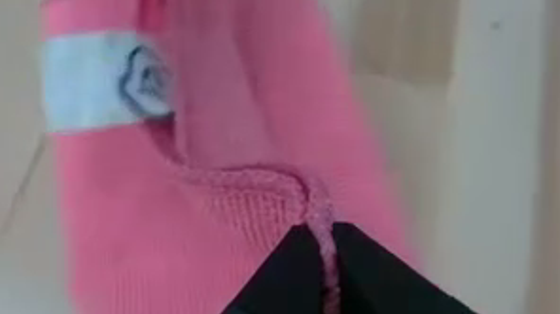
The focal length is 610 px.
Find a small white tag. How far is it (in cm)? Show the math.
Pixel: (103, 70)
Endpoints: (100, 33), (110, 125)
Apparent span = sqrt((110 - 100)^2 + (125 - 33)^2) = 93 px
Physical span: about 2.2 cm
Distance from the camera = focal length * physical span / apparent span = 610 * 2.2 / 93 = 14.4 cm
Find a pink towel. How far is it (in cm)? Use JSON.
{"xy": [154, 89], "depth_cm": 14.1}
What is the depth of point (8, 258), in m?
0.185
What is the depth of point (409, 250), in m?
0.196
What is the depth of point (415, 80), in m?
0.223
